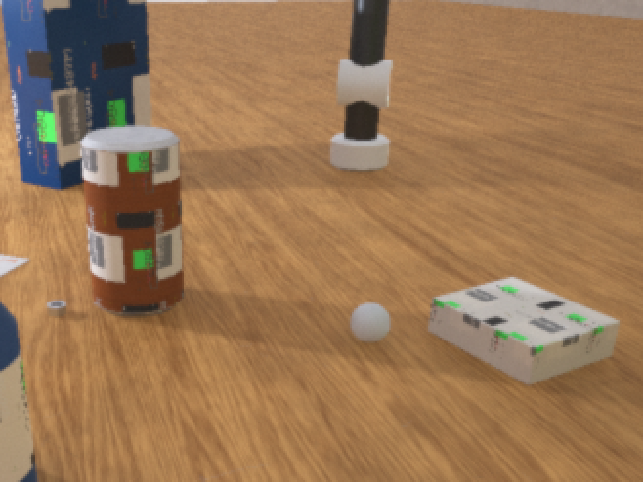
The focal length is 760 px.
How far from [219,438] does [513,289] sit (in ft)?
0.797

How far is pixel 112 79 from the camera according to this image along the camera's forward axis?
862mm

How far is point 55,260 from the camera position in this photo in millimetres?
620

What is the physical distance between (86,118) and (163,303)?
38.7cm

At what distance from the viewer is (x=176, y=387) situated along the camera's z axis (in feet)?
1.431

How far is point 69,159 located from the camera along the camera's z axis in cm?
82.0

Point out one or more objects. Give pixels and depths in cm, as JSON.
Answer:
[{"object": "ball", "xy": [370, 322], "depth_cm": 49.2}, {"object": "box", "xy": [522, 328], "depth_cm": 47.8}]

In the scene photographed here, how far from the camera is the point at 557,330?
18.82 inches

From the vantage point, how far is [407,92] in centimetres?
152.4

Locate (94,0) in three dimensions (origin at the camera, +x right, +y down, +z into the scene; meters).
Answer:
(-0.242, -0.254, 0.818)

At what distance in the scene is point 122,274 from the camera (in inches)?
20.01

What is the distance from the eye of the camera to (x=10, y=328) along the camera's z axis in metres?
0.308

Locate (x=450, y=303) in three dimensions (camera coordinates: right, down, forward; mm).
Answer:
(83, 41, 510)

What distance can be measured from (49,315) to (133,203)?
0.105 m
